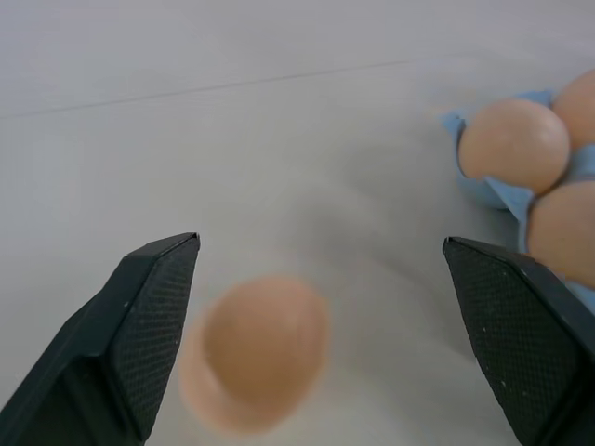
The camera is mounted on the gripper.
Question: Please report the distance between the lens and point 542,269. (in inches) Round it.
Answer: About 3 in.

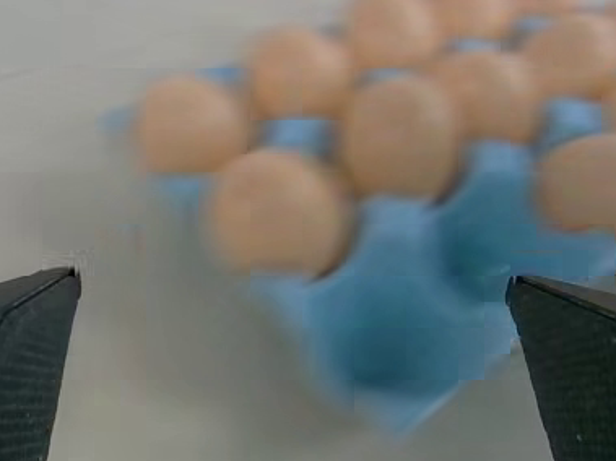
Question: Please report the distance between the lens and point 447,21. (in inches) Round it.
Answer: About 10 in.

